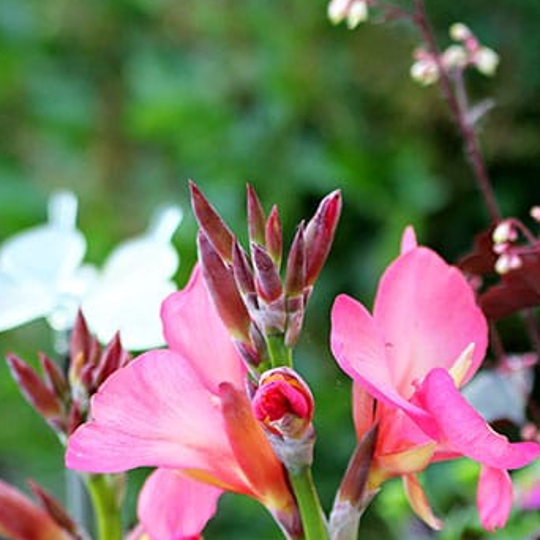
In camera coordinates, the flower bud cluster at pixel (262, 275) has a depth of 0.499 m.
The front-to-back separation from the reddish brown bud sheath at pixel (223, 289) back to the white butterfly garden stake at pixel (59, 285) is 0.191 m.
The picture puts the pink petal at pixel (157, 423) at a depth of 0.520 m.
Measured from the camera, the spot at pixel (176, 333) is 0.537 m away.
